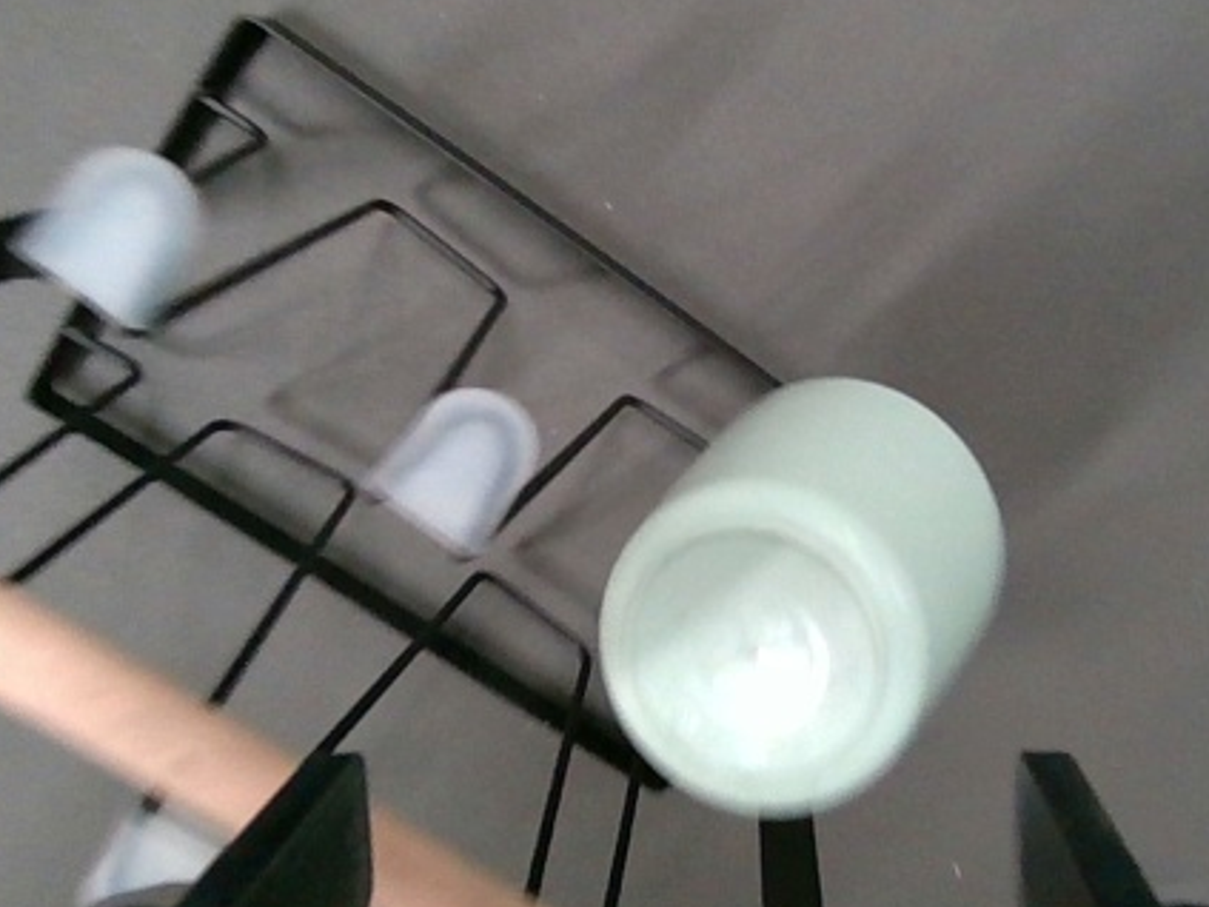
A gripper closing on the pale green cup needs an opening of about 54 mm.
